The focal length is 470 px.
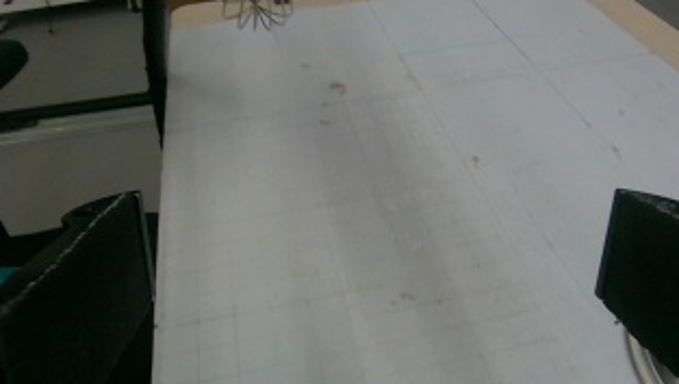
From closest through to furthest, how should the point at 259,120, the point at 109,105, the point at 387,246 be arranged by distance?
the point at 387,246, the point at 259,120, the point at 109,105

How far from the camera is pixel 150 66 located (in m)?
0.528

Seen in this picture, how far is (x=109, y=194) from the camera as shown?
1.291 meters

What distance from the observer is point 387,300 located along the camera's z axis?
308mm

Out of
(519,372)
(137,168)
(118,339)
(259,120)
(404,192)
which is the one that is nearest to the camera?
(118,339)

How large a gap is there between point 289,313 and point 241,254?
59 mm

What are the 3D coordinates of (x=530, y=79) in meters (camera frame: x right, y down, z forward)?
(0.191, -0.113, 0.476)

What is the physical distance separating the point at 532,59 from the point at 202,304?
41.1 centimetres

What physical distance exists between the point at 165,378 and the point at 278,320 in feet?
0.243

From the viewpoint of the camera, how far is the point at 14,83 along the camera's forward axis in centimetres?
165.8

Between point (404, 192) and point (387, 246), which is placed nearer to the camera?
point (387, 246)

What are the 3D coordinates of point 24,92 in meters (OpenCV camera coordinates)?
(-1.115, -0.354, 1.620)

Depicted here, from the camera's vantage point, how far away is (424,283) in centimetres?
31.7

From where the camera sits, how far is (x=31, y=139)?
1451 mm

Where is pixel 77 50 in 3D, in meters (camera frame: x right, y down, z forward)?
(-1.032, -0.555, 1.804)

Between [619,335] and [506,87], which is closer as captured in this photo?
[619,335]

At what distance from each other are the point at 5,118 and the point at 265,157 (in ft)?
4.903

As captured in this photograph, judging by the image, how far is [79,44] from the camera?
183.9cm

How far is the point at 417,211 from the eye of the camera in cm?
36.0

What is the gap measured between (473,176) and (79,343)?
35.0 centimetres

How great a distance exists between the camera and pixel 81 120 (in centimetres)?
150.8

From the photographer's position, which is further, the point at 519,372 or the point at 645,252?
the point at 519,372

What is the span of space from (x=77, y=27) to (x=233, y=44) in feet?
5.905
